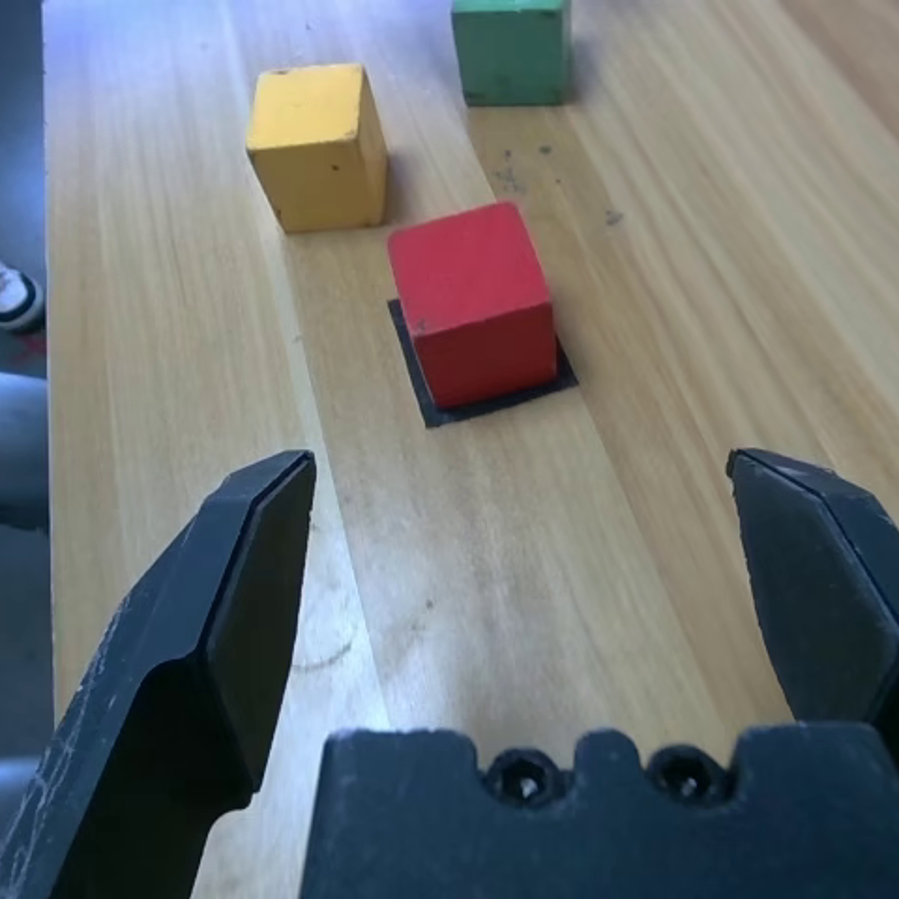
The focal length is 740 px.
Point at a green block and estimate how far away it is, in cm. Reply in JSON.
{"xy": [512, 42], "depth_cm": 27.8}
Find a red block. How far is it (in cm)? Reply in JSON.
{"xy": [474, 291], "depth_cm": 20.8}
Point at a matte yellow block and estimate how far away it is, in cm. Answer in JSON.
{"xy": [315, 141], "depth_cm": 24.6}
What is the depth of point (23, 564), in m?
1.138
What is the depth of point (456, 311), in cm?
20.6
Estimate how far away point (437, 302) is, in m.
0.208
